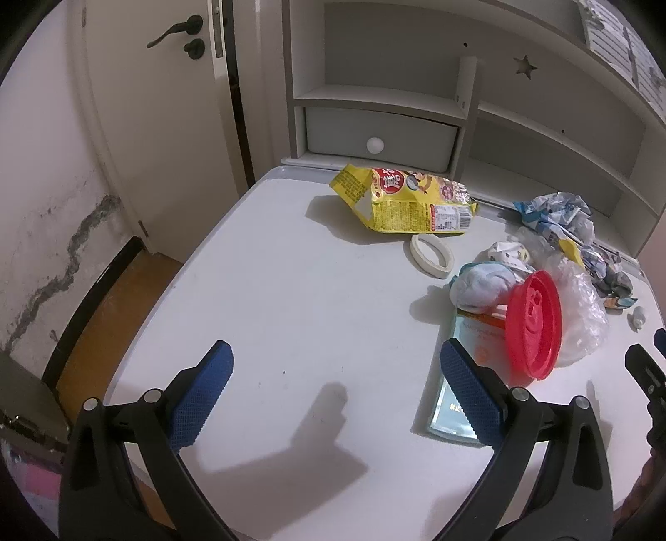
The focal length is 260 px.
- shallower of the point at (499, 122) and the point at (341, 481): The point at (341, 481)
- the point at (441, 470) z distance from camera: 11.7 cm
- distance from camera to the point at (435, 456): 12.4 cm
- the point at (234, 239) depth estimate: 25.7 cm
